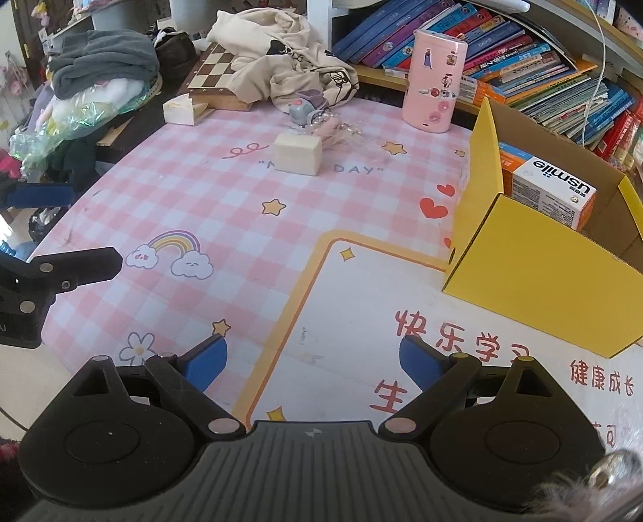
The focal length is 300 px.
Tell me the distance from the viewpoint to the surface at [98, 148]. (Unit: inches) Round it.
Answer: approx. 17 in
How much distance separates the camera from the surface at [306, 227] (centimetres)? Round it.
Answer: approx. 30 cm
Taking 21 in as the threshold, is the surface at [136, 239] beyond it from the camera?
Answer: no
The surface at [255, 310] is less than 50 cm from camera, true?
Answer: yes
